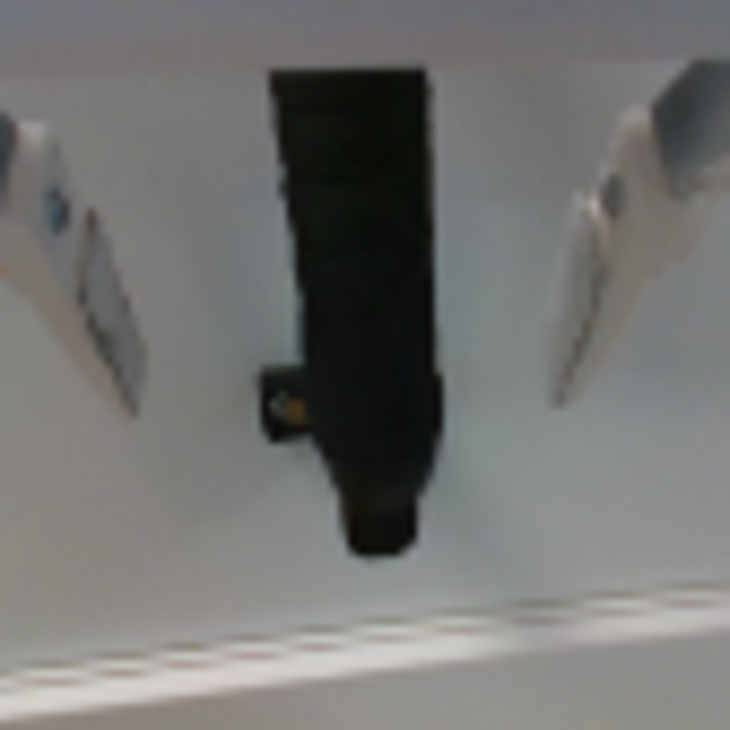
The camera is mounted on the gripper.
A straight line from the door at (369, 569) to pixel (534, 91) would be 6.8 in long.
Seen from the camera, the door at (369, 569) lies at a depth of 12.9 in.
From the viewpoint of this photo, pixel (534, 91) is 10.0 in away.
